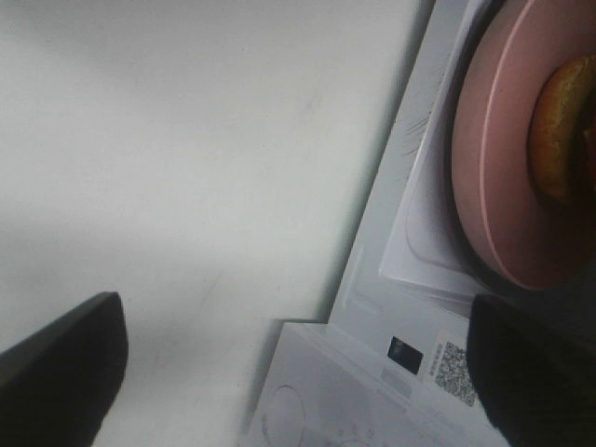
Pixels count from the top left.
If the photo were rotated 360 degrees, which side would the pink round plate at 535,242 end up on, left or right? Return JSON. -> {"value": "right"}
Where would you grab the pink round plate at 535,242, its right or left side, to pull it in toward the middle of the image? Return JSON. -> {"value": "left"}
